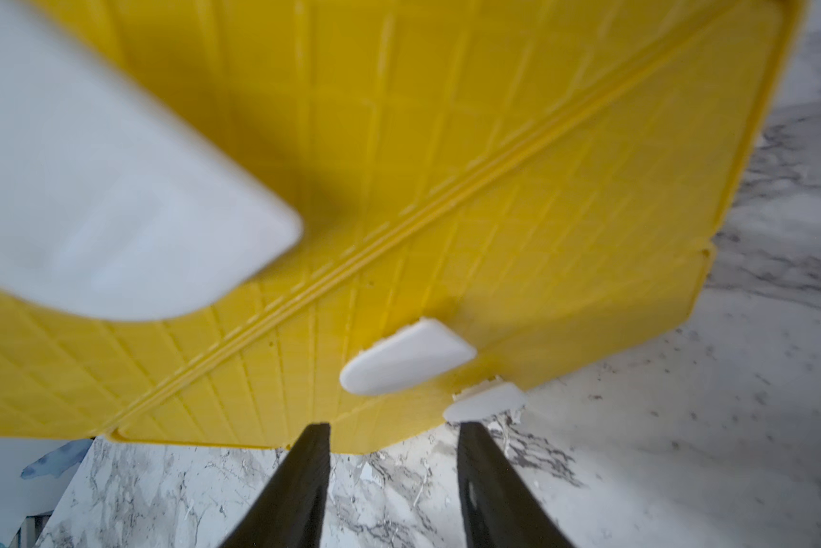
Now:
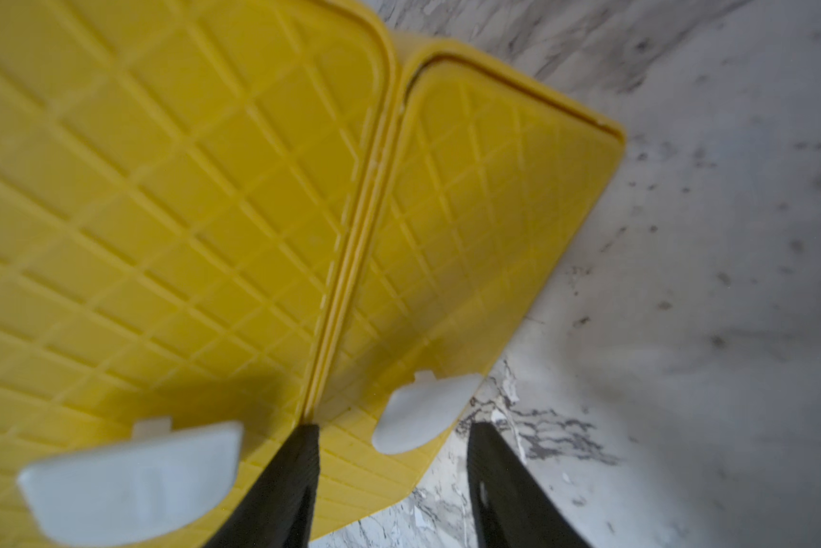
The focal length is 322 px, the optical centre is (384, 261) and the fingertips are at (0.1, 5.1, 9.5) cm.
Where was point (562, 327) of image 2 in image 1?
[579, 394]
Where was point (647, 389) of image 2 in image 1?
[621, 452]
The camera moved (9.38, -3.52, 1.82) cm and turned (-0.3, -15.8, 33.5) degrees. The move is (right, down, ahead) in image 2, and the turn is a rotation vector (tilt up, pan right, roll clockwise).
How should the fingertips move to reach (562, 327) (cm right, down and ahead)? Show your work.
In image 1: (579, 394)
Lens distortion: small
With the camera's turn undone = (579, 394) rotated by (0.3, 15.8, -33.5) degrees = (784, 233)
Shift in x = 784 − 562 = 222 px
Pixels from centre = 784 − 384 = 400 px
Depth = (focal length × move right − pixels from centre × move ahead) ÷ shift = (322 × 9.38 − 400 × 1.82) ÷ 222 = (3020.36 − 728) ÷ 222 = 2292.36 ÷ 222 = 10.3 cm
Right of the camera = (x − centre x) × depth ÷ focal length = (562 − 384) × 10.3 ÷ 322 = 5.7 cm
Down from the camera = (y − centre y) × depth ÷ focal length = (327 − 261) × 10.3 ÷ 322 = 2.1 cm
Offset = (right, down, depth) − fingertips = (5.7, 2.1, 10.3) − (0.1, 5.1, 9.5) = (5.6, -3.0, 0.8) cm
Between the fingers? no
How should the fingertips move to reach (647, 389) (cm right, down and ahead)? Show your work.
In image 1: (621, 452)
Lens distortion: small
With the camera's turn undone = (621, 452) rotated by (0.3, 15.8, -33.5) degrees = (899, 266)
Shift in x = 899 − 647 = 252 px
Pixels from centre = 899 − 384 = 515 px
Depth = (focal length × move right − pixels from centre × move ahead) ÷ shift = (322 × 9.38 − 515 × 1.82) ÷ 252 = (3020.36 − 937.3) ÷ 252 = 2083.06 ÷ 252 = 8.3 cm
Right of the camera ≈ 6.8 cm
Down from the camera ≈ 3.1 cm
Offset = (right, down, depth) − fingertips = (6.8, 3.1, 8.3) − (0.1, 5.1, 9.5) = (6.7, -2.0, -1.2) cm
Between the fingers? no
